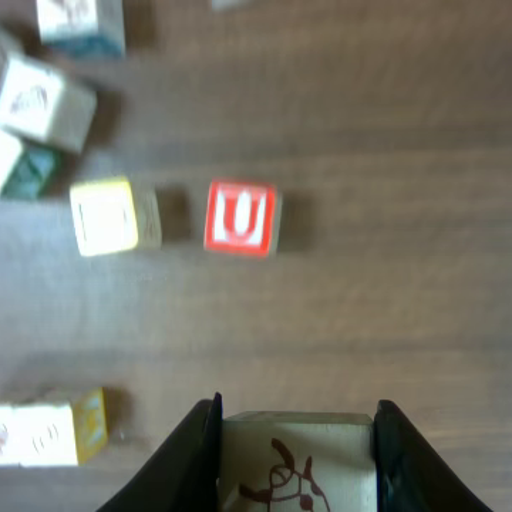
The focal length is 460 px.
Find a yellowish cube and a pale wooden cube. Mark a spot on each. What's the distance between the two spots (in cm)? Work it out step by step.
Yellowish cube: at (114, 218), depth ≈ 21.2 cm
Pale wooden cube: at (292, 470), depth ≈ 8.2 cm
Gap across the image ≈ 10.0 cm
Depth gap = 21.2 - 8.2 = 13.0 cm
Distance = √(gap across the image² + depth gap²) = √(10.0² + 13.0²) = 16.4 cm
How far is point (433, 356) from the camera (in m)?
0.23
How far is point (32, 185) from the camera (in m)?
0.23
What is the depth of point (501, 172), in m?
0.23
